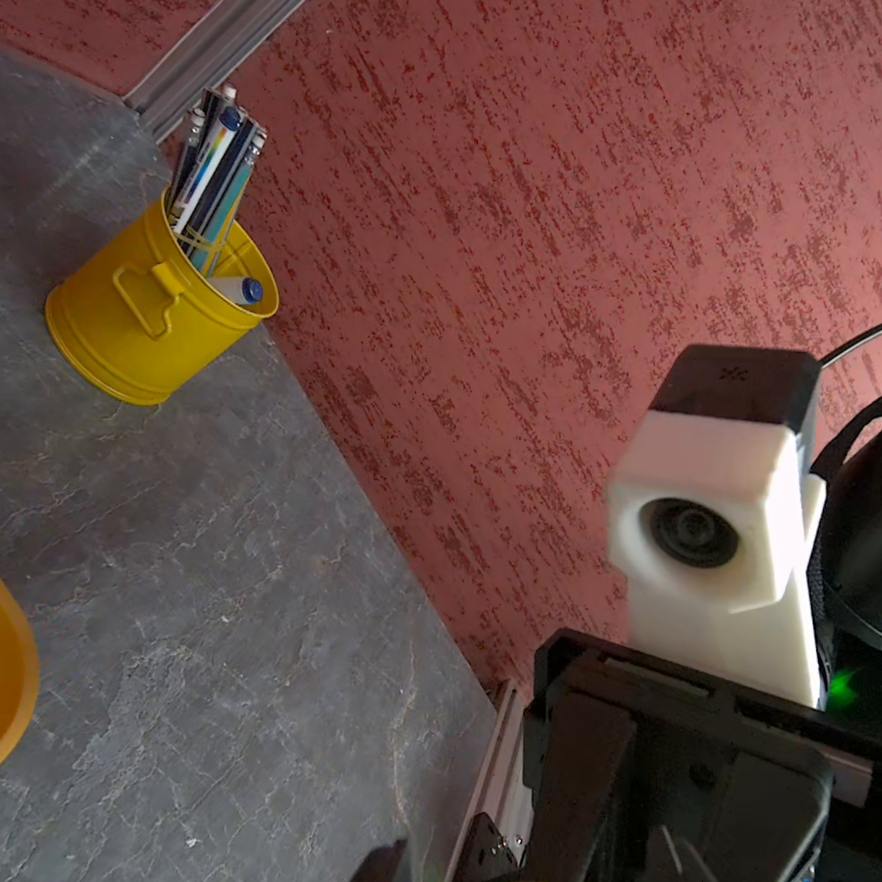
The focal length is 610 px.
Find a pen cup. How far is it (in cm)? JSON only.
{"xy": [136, 317], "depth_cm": 38.9}
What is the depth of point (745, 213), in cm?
61.7
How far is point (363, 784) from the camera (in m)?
0.480
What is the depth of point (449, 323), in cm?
68.7
